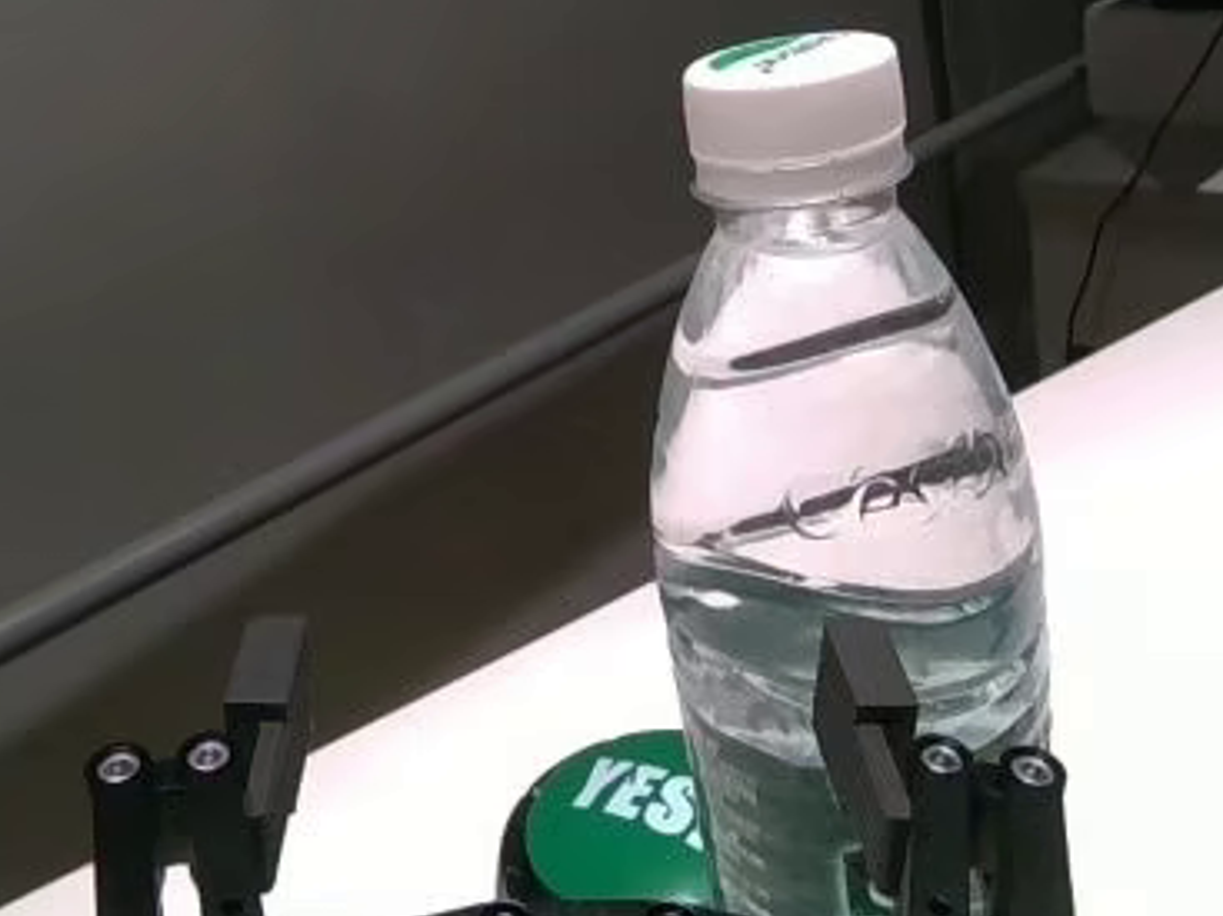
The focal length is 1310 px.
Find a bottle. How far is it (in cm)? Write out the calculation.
Location: (844, 471)
Opposite edges: (654, 517), (1026, 456)
Size in the image = sqrt((1026 - 654)^2 + (517 - 456)^2) = 377 px
Physical size: about 5.7 cm
Depth = focal length * physical size / size in the image = 1310 * 5.7 / 377 = 19.8 cm
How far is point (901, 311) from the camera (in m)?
0.189
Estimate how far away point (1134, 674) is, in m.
0.381
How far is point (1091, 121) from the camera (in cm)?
114.6
